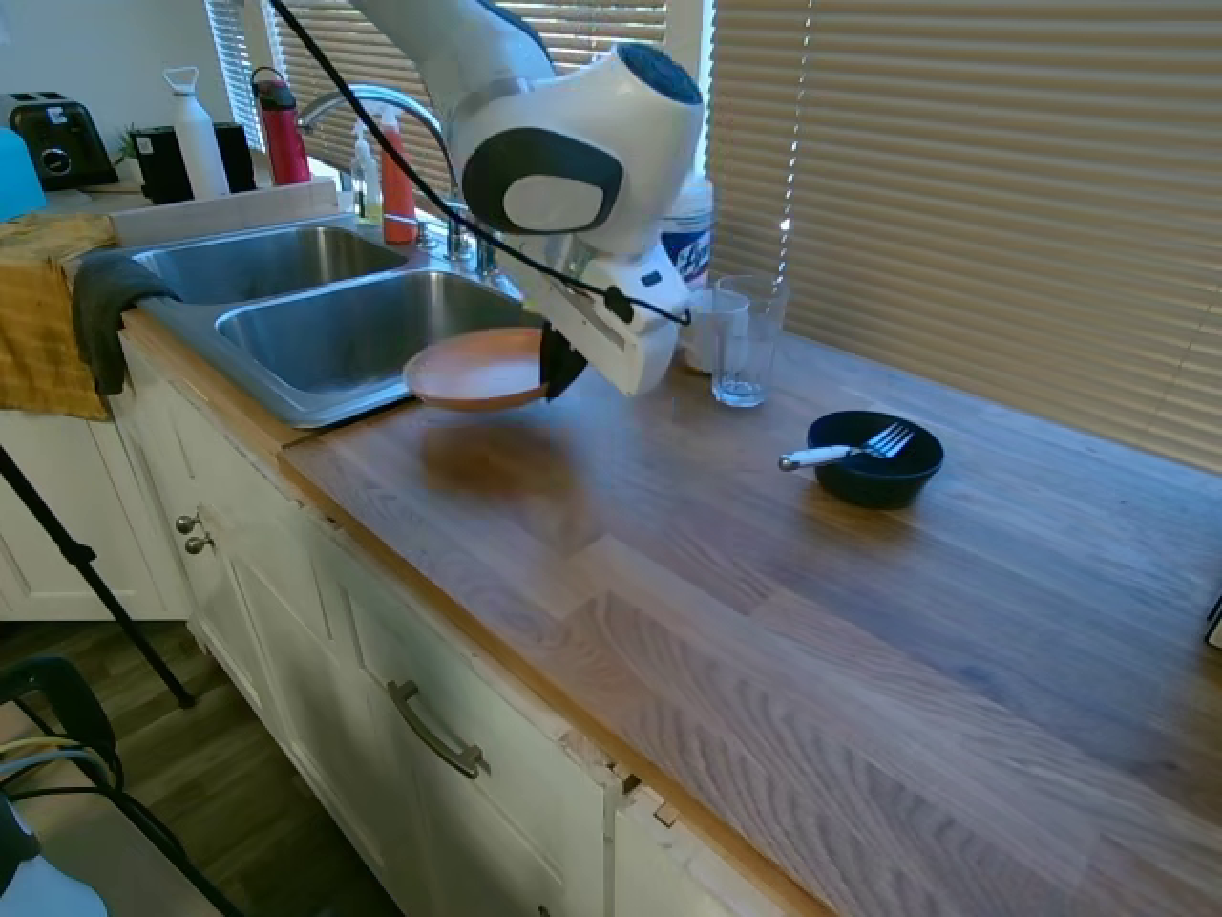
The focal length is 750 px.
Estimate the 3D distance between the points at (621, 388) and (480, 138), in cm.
24.2
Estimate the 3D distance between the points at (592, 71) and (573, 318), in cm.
21.2
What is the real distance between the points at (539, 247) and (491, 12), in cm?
18.0
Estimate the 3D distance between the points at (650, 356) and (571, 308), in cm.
9.5
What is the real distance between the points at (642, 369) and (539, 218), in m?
0.157
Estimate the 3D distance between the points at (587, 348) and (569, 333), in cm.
2.3
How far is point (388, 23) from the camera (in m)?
0.496
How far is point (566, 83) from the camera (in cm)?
48.9
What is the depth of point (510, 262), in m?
0.688
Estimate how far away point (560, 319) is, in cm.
67.0
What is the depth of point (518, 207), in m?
0.495
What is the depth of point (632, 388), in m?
0.636
